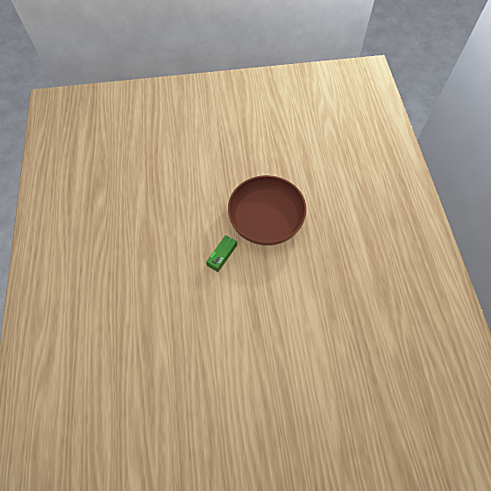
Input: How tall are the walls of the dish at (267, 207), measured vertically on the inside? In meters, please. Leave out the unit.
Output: 0.02
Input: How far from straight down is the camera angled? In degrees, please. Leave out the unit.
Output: 27
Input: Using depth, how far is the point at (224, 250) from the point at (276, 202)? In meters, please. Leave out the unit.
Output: 0.12
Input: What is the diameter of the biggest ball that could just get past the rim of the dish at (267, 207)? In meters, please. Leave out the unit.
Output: 0.11
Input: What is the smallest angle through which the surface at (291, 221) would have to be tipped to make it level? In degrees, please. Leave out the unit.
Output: 1
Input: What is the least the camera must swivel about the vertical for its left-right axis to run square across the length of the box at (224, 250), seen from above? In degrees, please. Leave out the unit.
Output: 33
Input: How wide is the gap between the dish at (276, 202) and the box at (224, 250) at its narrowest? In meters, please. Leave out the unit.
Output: 0.01
